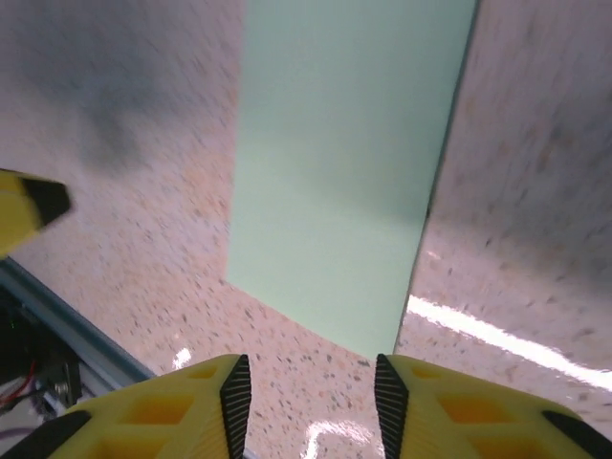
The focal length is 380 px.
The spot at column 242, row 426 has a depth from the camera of 3.4 in.
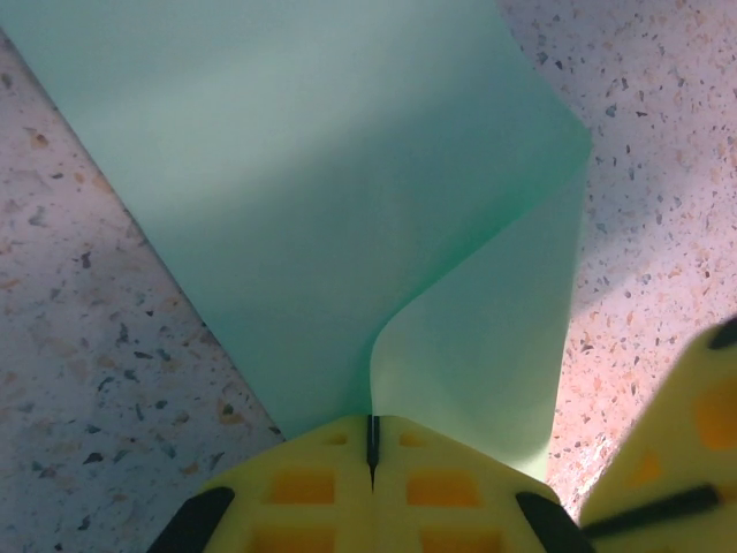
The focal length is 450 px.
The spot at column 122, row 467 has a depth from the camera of 3.1 in.
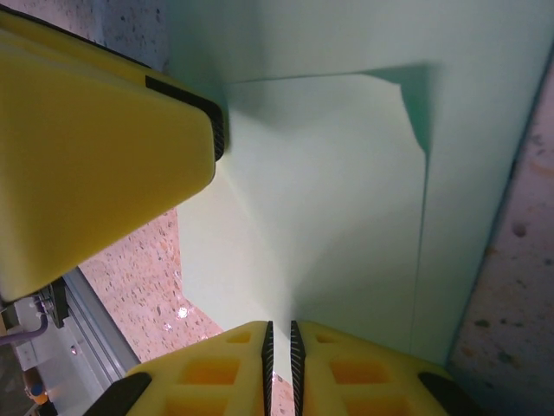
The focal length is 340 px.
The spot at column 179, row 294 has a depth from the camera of 5.6 in.
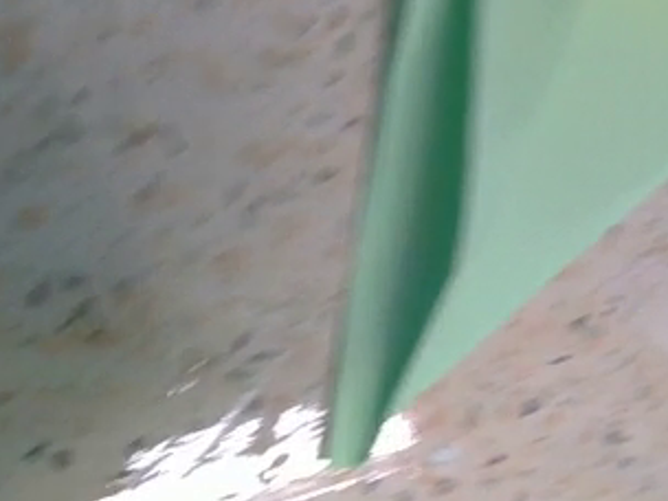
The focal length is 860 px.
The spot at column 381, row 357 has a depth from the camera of 5.2 in.
